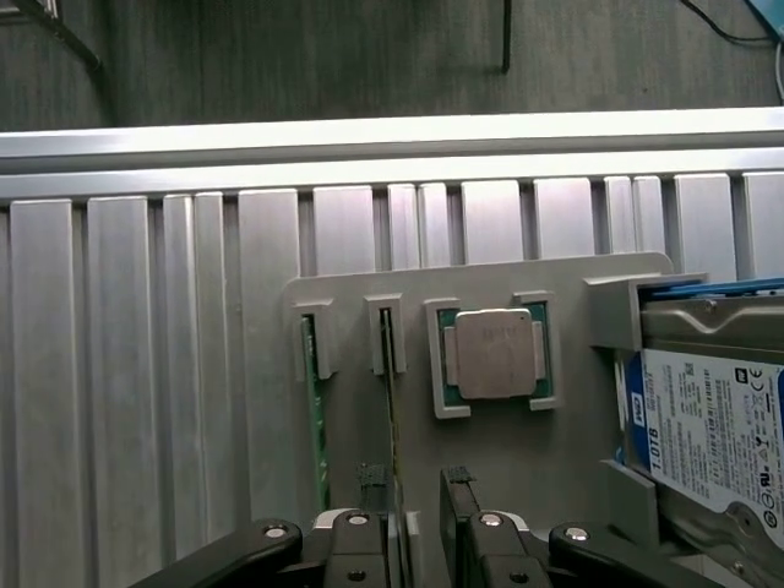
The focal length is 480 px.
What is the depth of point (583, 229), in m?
0.262
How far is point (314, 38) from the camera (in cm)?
111.4
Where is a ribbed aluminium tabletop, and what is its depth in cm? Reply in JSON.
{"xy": [124, 369], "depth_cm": 25.0}
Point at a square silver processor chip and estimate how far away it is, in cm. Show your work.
Pixel: (493, 353)
Edge pixels: (492, 310), (498, 397)
Apparent size = √((498 - 492)² + (397 - 310)²) = 87 px
Physical size ≈ 4.3 cm
Distance from the camera = focal length × physical size / apparent size = 480 × 4.3 / 87 = 23.7 cm
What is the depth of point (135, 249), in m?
0.253
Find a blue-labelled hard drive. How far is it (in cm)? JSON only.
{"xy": [711, 418], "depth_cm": 17.7}
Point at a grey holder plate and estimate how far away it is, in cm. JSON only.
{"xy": [576, 406], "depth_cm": 25.2}
